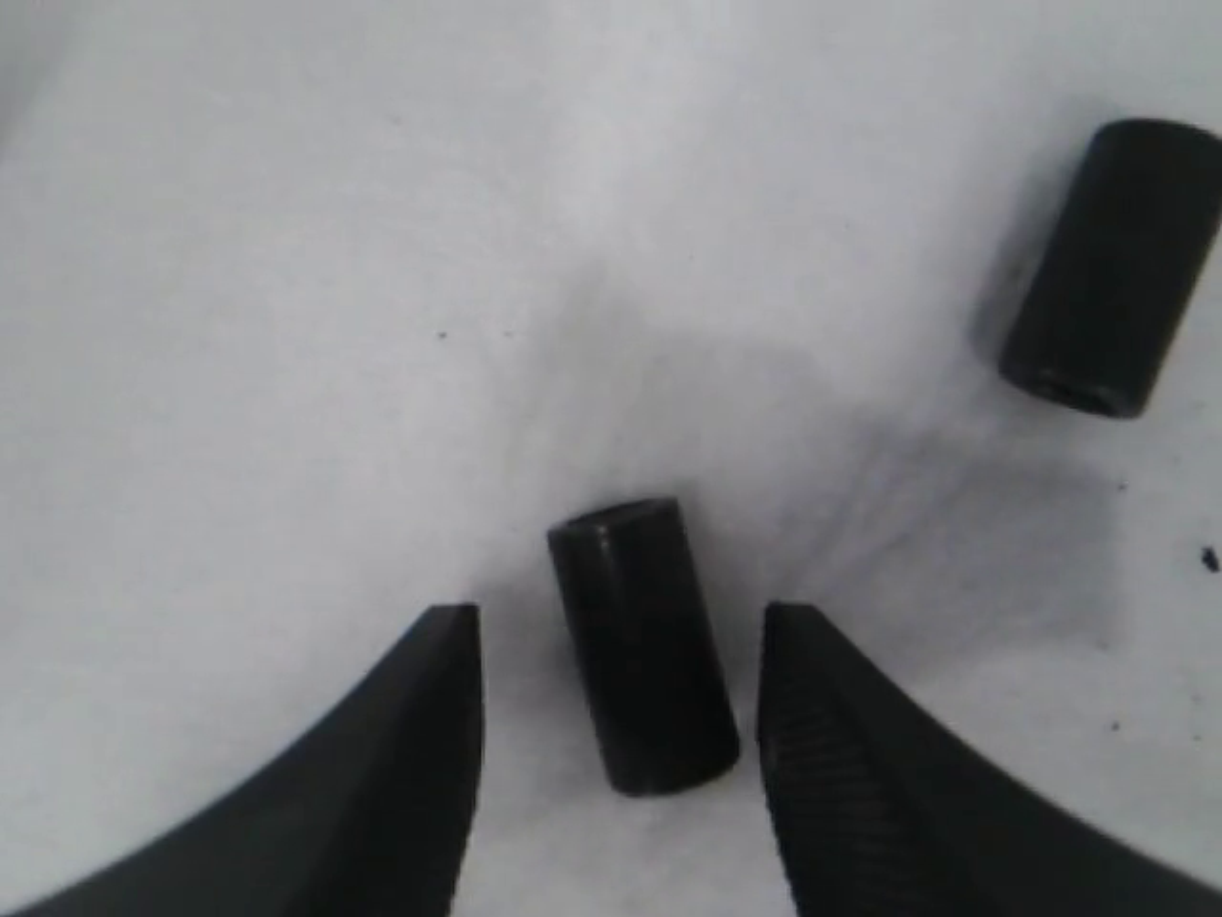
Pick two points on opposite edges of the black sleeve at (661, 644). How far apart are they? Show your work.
Physical size ≈ 1.8 cm
Edge pixels: (577, 666), (711, 632)
Apparent size = sqrt((711 - 577)^2 + (666 - 632)^2) = 138 px
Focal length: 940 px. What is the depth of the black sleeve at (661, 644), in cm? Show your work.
Depth = focal length * physical size / apparent size = 940 * 1.8 / 138 = 12.3 cm
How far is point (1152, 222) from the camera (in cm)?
11.4
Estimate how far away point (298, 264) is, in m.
0.126
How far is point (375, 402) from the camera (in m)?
0.126
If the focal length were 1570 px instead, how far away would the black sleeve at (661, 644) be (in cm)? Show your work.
Depth = focal length * physical size / apparent size = 1570 * 1.8 / 138 = 20.5 cm
